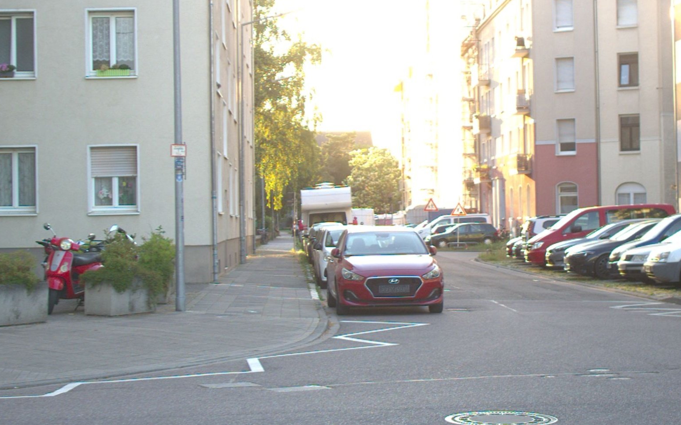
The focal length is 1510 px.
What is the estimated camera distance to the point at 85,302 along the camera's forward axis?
76.7 ft

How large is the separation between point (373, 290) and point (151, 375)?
786 cm

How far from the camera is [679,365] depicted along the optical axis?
15.8 m

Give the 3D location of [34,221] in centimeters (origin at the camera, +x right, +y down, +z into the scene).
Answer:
(-703, 22, 3452)

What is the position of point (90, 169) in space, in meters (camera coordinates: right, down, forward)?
(-5.68, -0.98, 34.28)

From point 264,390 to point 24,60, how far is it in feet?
69.7

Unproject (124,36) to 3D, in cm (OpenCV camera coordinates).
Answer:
(-496, -402, 3464)

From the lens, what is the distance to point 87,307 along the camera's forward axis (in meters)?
23.5

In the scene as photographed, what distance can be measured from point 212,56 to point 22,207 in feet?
18.3

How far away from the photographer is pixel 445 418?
11293 millimetres

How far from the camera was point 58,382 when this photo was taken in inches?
643

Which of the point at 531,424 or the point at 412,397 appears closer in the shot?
the point at 531,424

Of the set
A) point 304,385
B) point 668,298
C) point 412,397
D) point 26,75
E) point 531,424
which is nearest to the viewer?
point 531,424

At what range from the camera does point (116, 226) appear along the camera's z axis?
3429cm

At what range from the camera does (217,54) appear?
1354 inches

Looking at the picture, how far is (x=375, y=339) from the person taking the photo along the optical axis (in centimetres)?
2167

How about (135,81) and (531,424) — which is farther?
(135,81)

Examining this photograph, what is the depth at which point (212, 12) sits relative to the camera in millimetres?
34406

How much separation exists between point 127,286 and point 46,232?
1211cm

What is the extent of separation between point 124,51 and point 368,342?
15.6 metres

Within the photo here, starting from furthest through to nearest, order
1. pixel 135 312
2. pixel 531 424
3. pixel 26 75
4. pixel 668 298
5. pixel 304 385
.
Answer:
pixel 26 75
pixel 668 298
pixel 135 312
pixel 304 385
pixel 531 424

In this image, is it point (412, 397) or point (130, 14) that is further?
point (130, 14)

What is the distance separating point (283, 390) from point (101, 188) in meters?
20.3
